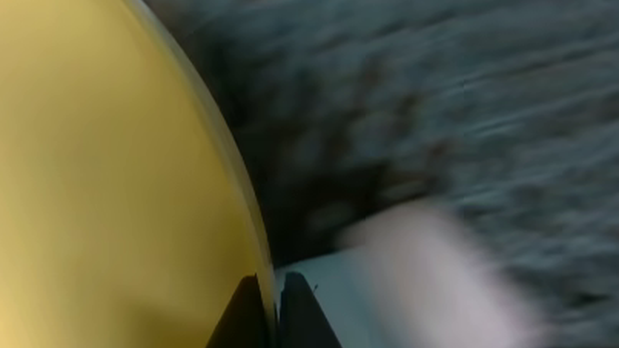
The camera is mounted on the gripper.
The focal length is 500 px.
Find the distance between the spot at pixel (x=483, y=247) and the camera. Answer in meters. ~0.406 meters
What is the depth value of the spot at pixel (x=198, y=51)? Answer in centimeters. ~42.2 centimeters
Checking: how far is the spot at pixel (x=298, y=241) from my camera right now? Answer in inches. ~15.3 inches
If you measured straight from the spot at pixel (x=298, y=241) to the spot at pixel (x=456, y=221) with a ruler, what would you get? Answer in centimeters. ~12.9 centimeters
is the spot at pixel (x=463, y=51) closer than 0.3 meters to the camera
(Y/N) N
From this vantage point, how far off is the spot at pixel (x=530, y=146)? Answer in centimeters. ~45.0 centimeters
